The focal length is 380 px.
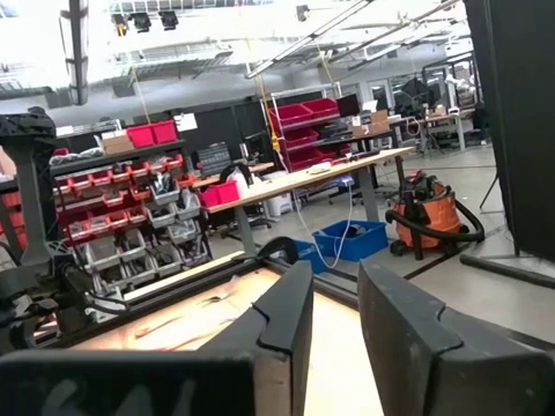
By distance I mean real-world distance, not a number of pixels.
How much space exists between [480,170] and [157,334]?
15.332 ft

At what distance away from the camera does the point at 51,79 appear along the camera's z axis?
4493 millimetres

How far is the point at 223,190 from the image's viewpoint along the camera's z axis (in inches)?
96.57

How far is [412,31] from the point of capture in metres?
5.134

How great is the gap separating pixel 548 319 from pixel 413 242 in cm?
108.2

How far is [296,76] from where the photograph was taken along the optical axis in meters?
5.160

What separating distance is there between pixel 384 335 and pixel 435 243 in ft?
9.189

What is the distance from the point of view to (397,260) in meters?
2.726

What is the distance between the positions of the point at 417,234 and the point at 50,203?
2.422 meters

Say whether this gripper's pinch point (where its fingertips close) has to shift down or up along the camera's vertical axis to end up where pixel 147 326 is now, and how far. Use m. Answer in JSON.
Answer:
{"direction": "down", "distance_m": 0.184}

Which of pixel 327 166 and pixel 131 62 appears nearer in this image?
pixel 327 166

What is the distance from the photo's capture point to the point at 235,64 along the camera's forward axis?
5.023m

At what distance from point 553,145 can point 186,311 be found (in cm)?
201.2

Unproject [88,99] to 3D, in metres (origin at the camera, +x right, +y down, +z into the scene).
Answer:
(-2.346, -1.346, 4.766)

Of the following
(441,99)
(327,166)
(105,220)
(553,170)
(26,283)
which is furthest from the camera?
(441,99)

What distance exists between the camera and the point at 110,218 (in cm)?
224.0

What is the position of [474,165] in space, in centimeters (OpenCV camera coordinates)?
(252.5, -54.0, 464.6)

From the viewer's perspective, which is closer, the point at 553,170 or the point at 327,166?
the point at 553,170

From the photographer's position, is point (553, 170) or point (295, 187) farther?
point (295, 187)

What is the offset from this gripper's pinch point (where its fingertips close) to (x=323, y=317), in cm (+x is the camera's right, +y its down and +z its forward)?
(4.9, 13.6, 42.0)

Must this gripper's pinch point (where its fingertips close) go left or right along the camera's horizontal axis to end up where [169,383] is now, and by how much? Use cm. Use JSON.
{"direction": "left", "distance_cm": 2.6}

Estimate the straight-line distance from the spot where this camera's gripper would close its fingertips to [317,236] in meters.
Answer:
2.994

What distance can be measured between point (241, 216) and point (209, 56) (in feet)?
9.898

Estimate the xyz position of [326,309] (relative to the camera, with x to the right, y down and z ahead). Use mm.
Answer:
(73, 149, 548)

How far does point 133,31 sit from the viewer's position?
4.348 metres

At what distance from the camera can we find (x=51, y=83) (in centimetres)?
453.4

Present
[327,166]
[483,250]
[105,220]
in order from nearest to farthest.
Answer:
1. [105,220]
2. [483,250]
3. [327,166]
